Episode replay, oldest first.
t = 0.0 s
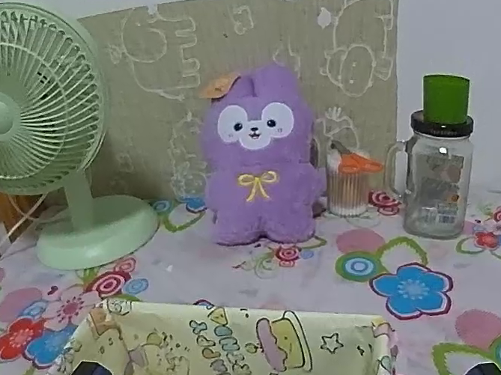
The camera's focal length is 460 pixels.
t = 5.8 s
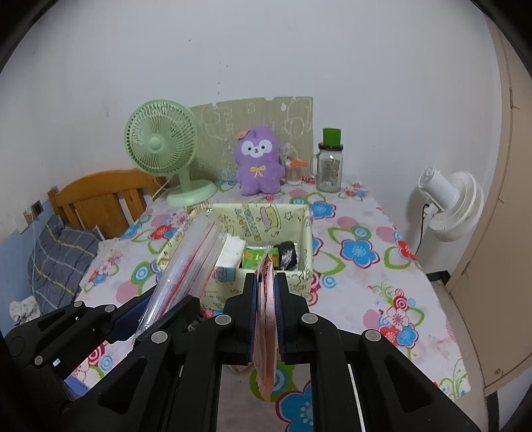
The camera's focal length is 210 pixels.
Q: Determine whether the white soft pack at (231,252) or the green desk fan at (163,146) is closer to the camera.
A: white soft pack
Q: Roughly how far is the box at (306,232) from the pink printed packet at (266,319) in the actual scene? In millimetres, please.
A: 178
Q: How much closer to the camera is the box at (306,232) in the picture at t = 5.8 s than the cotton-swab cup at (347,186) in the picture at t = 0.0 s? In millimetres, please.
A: 296
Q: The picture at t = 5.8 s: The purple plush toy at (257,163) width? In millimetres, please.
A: 129
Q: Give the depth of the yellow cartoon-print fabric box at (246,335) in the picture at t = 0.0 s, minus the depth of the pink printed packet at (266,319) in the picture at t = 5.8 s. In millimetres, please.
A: 184
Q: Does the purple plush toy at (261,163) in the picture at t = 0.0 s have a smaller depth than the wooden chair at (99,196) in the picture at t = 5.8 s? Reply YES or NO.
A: YES
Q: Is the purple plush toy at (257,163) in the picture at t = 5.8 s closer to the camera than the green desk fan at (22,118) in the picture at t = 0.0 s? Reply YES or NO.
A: NO
